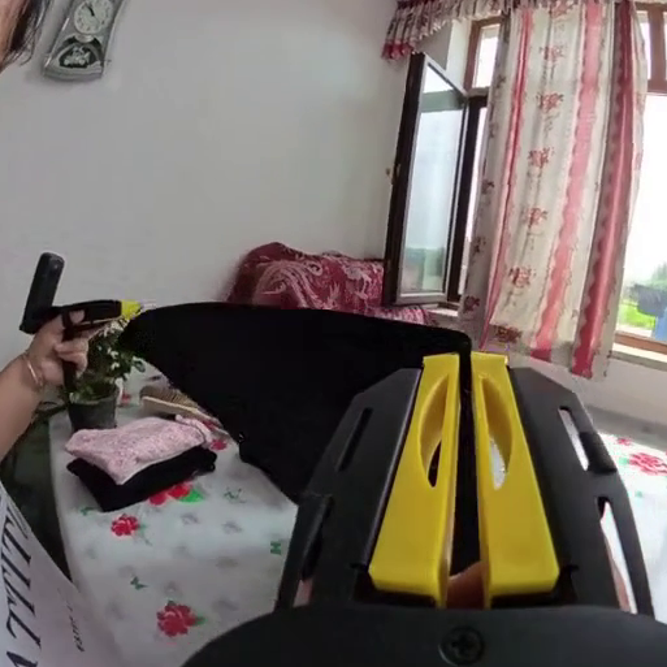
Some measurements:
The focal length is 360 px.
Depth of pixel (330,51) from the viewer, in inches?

75.6

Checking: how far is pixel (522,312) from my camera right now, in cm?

178.8

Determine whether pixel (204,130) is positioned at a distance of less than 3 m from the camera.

yes

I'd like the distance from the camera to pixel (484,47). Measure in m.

2.000

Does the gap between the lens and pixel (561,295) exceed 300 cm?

no

